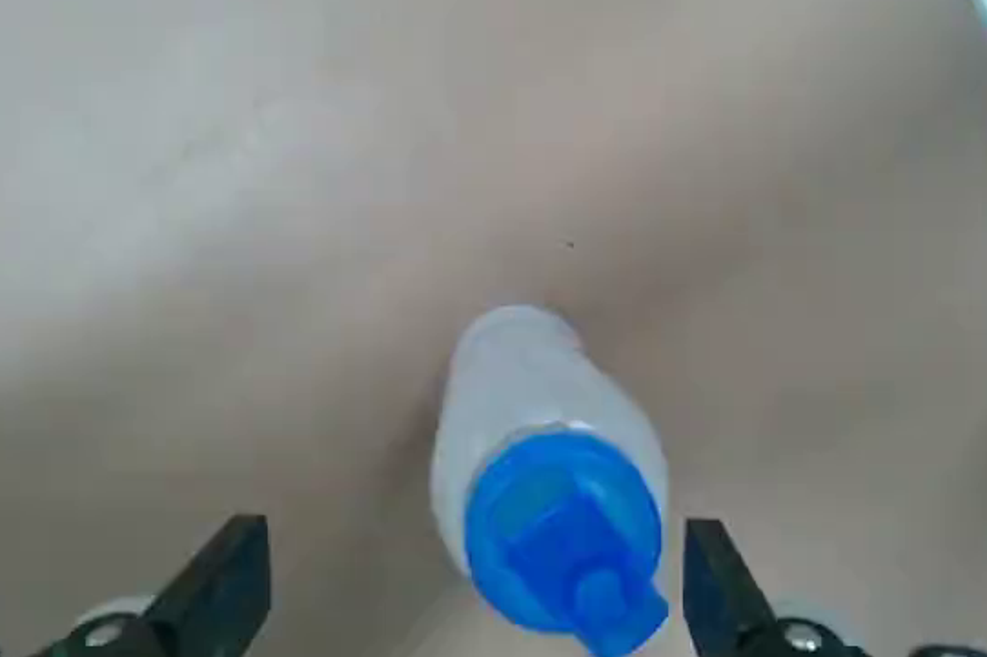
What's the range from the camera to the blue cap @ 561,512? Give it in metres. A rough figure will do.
0.22 metres
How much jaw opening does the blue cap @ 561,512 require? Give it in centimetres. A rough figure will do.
6 centimetres
